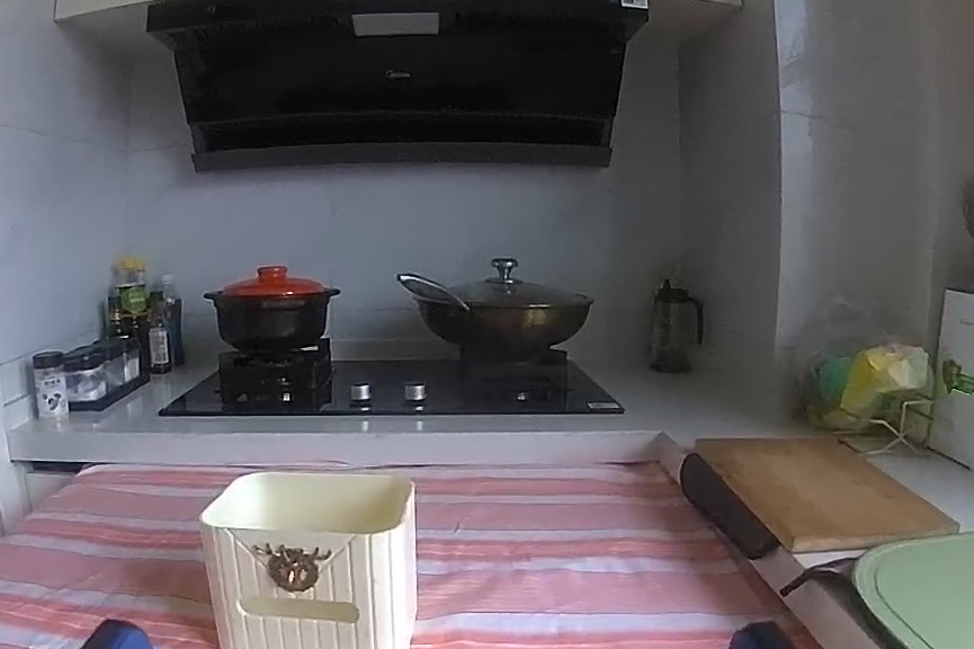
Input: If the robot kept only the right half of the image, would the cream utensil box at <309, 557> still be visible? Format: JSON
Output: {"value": "no"}
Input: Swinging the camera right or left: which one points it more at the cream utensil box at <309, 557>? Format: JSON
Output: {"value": "left"}
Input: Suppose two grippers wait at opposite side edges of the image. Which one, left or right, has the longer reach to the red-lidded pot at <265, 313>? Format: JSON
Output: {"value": "right"}
